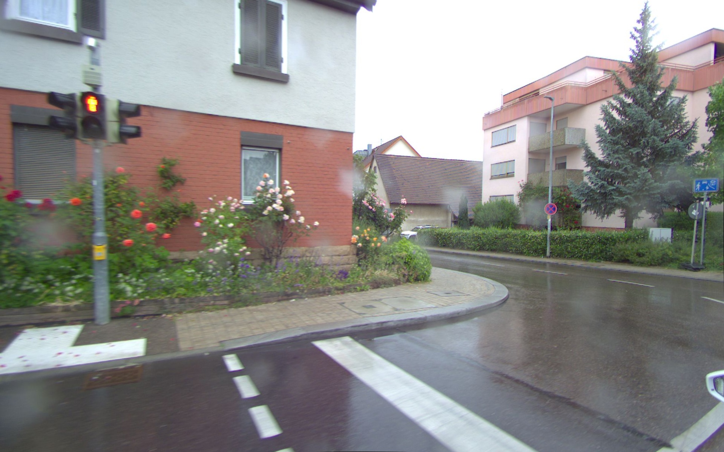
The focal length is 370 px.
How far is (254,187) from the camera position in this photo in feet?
24.4

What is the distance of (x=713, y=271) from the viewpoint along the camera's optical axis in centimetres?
1265

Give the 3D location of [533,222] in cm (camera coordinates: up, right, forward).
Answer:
(43, 1279, 2825)

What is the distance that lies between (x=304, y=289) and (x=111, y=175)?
3.89 metres

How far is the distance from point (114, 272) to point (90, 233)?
1274 mm

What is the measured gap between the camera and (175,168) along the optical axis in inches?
287

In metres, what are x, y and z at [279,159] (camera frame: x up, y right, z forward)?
(1.49, -1.89, 8.22)

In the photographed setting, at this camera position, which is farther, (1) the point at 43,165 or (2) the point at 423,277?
(2) the point at 423,277

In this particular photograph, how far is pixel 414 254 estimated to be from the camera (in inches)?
370

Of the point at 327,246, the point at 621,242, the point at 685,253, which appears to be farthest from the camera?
the point at 621,242

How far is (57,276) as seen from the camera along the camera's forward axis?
5.57m

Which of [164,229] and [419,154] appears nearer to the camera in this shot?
[164,229]

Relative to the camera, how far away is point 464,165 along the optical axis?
149 feet

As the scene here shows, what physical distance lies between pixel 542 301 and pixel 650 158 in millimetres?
8356

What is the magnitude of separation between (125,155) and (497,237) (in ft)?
68.5

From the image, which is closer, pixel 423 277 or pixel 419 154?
pixel 423 277

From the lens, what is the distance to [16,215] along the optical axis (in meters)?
4.71

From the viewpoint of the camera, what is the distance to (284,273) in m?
7.02

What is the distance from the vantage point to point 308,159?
8.53 metres

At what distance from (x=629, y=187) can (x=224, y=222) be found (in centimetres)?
1834

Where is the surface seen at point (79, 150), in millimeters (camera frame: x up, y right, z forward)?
(1331, -5039, 6555)

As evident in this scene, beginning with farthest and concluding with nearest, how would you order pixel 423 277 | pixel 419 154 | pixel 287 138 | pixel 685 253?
pixel 419 154 > pixel 685 253 > pixel 423 277 > pixel 287 138

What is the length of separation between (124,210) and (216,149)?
235 cm
